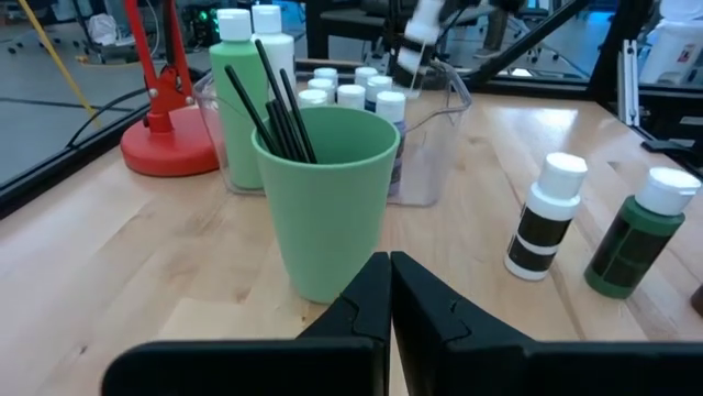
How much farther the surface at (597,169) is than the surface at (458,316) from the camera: 0.374m.
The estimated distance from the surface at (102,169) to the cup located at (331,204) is 0.347m.
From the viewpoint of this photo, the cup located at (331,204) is 0.197m away.
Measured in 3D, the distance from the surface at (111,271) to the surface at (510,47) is 0.673m.
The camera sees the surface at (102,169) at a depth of 0.404m.
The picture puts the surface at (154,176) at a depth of 0.397m.
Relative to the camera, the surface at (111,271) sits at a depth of 0.280m.
